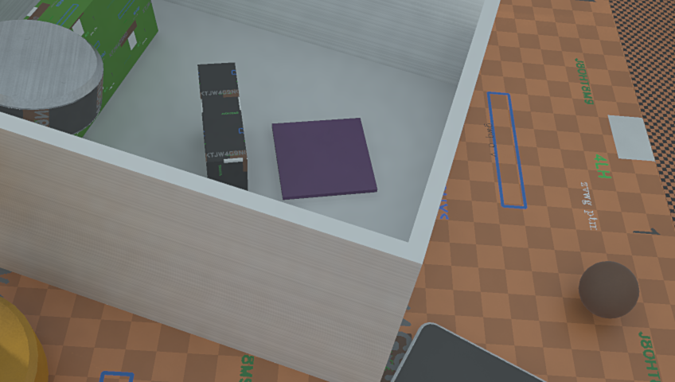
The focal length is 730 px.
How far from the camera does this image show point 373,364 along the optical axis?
435 mm

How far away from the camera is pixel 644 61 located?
2.09m

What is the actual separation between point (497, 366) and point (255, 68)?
320 millimetres

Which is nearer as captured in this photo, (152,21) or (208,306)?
(208,306)

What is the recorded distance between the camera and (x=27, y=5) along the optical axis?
0.65 metres

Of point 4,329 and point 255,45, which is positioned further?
point 255,45

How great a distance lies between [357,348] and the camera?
0.42 metres

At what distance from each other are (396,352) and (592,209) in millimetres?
205

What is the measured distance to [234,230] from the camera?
366 mm

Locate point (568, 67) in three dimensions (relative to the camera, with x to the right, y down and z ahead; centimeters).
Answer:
(21.1, -11.3, 67.2)

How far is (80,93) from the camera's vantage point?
0.44m

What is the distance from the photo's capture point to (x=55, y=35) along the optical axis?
464mm

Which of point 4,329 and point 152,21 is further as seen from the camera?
point 152,21

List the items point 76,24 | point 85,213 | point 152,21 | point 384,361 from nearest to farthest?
point 85,213 < point 384,361 < point 76,24 < point 152,21

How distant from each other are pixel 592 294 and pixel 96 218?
0.33m

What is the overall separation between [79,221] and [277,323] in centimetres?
12.7

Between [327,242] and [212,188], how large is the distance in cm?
6.1

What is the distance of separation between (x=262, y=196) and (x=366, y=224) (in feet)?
0.68

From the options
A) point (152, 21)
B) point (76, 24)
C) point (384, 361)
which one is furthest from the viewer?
point (152, 21)

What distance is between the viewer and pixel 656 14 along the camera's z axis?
7.286 ft

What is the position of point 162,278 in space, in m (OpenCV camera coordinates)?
(-0.104, 0.052, 0.436)

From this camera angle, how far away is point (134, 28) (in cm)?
60.2

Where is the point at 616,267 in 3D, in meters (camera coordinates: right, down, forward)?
(0.191, 0.052, 0.503)
